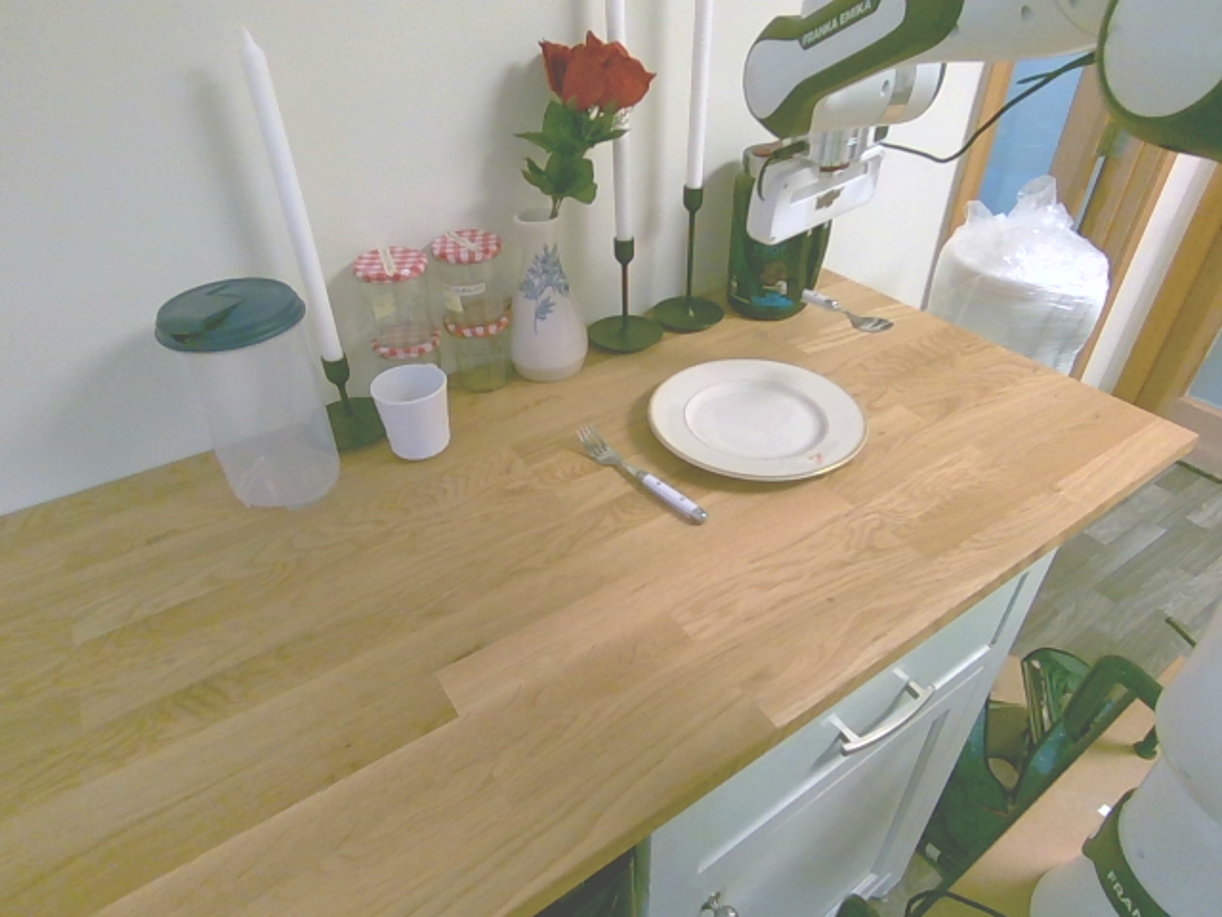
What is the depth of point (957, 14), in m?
0.477
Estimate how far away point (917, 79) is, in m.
0.645
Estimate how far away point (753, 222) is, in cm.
79.1
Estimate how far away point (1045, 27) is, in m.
0.461
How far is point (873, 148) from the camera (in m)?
0.825
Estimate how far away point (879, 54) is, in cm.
53.1
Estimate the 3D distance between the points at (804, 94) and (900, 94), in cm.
10.4
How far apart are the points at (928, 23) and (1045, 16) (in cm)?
6.8
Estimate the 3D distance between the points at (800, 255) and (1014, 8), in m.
0.403
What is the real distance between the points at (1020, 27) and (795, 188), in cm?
32.4
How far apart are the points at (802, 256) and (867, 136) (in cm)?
14.0
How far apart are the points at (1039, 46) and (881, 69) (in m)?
0.103
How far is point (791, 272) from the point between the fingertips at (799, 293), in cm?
3.6
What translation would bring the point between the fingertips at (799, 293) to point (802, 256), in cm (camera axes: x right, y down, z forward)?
-0.9, -3.0, -5.2
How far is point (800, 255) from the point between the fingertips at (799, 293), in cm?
6.5
